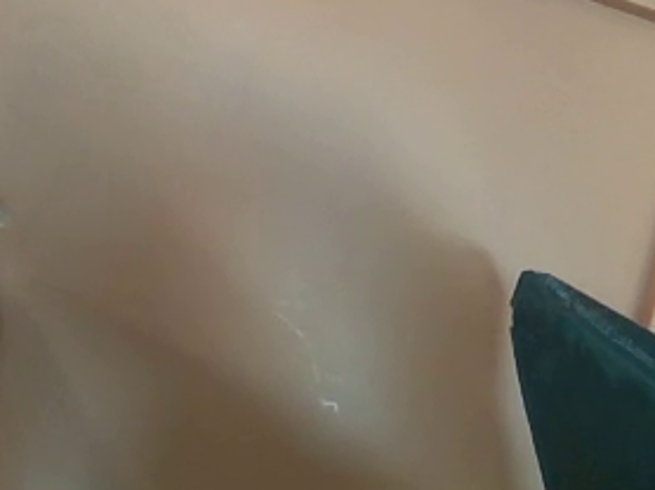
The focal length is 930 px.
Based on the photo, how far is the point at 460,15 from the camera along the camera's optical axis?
15.9 centimetres

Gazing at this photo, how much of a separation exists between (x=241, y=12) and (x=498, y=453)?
0.086m

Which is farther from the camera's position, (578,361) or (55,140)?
(55,140)

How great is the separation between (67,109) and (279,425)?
6.3 cm

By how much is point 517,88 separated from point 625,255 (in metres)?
0.035

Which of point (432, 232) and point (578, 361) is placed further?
point (432, 232)

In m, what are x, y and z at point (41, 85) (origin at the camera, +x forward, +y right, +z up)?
(0.148, -0.047, 0.026)

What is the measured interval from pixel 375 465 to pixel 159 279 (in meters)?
0.047

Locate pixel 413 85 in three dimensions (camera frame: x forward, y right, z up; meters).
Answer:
(0.158, 0.014, 0.027)

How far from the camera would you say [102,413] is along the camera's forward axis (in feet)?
0.495

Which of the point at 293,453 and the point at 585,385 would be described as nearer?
the point at 585,385

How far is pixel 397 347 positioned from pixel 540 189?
37 mm

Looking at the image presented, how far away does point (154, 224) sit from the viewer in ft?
0.494

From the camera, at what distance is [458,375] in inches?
6.26

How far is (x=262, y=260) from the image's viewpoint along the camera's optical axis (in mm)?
153

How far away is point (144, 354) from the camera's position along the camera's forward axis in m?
0.151

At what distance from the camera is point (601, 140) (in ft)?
0.540

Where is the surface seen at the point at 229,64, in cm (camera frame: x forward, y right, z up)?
(15.3, -1.6, 3.0)

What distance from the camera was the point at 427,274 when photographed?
0.158 metres

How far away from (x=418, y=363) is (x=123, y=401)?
4.9cm

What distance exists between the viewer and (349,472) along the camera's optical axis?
0.515 feet
